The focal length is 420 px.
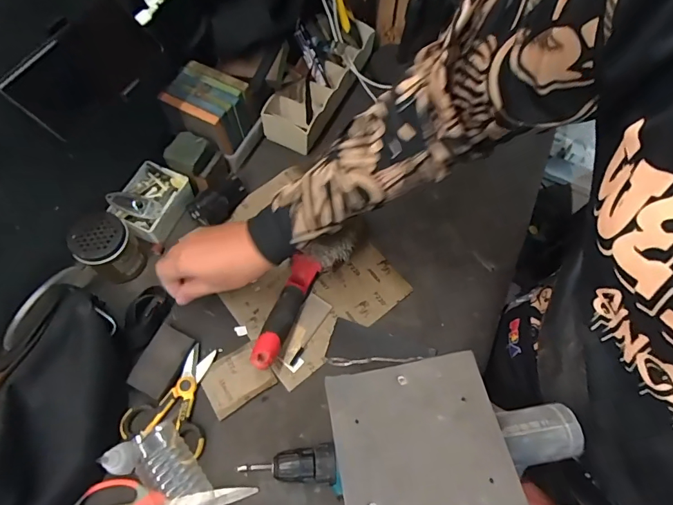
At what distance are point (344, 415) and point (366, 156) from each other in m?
0.24

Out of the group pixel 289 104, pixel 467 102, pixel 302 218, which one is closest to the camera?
pixel 467 102

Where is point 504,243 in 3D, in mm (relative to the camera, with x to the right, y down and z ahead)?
(270, -14, 670)

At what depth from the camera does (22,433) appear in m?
0.42

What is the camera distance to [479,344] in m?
0.60

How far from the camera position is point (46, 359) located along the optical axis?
45.3cm

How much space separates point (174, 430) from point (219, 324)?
142 mm

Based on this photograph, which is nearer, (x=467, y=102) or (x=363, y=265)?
(x=467, y=102)

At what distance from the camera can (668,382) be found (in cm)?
25.0

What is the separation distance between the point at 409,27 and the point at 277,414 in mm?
669

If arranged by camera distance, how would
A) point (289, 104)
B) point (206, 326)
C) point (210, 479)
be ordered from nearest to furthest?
point (210, 479) < point (206, 326) < point (289, 104)

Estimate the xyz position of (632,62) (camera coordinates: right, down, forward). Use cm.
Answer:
(15.3, -9.8, 21.6)

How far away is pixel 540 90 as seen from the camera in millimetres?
289

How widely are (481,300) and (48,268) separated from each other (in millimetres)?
594

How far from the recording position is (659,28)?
0.645 ft

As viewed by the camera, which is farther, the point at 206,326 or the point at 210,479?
the point at 206,326

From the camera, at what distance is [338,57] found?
2.356 ft

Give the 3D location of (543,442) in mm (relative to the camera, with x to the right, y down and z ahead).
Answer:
(140, 128, 283)

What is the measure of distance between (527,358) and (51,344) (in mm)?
573

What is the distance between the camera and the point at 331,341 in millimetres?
582

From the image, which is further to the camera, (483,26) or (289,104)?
(289,104)

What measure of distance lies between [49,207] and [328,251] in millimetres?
348

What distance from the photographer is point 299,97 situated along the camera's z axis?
0.73 m
